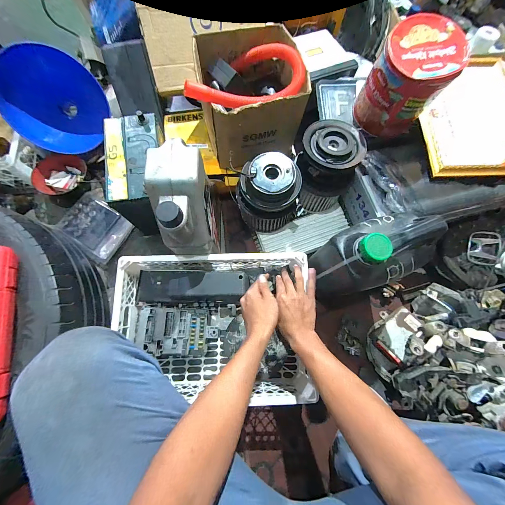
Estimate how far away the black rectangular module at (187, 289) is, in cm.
57.9
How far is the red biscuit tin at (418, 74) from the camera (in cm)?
49.7
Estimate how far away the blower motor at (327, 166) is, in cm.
60.7
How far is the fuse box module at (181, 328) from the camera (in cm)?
56.2
